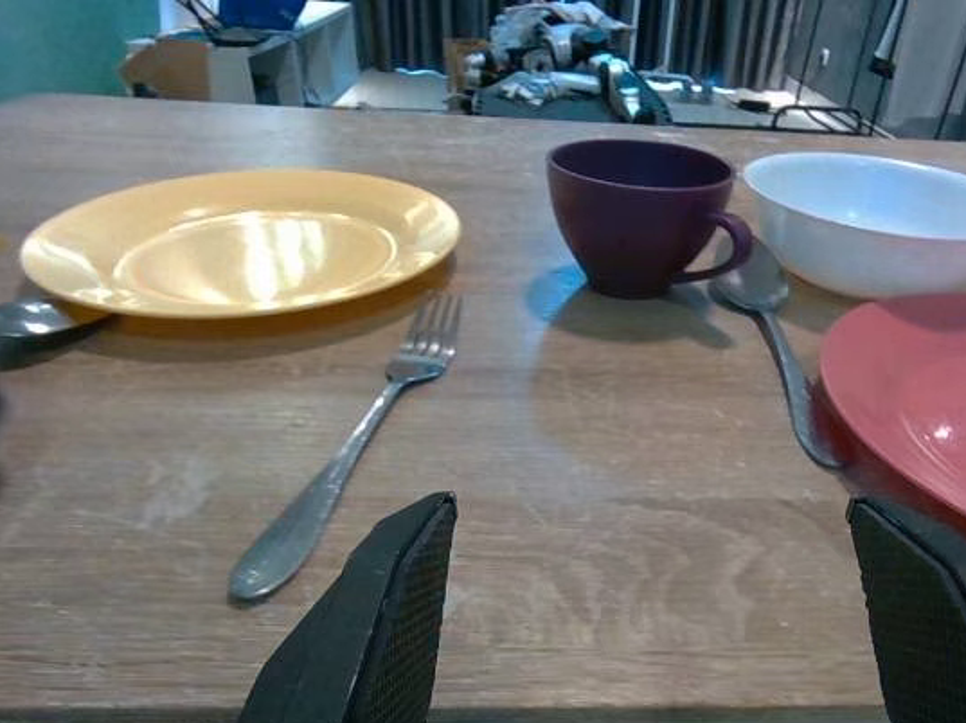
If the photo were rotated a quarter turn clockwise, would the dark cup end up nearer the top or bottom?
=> bottom
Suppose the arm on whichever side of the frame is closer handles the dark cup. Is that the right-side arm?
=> yes
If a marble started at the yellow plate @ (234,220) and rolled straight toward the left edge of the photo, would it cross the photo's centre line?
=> no
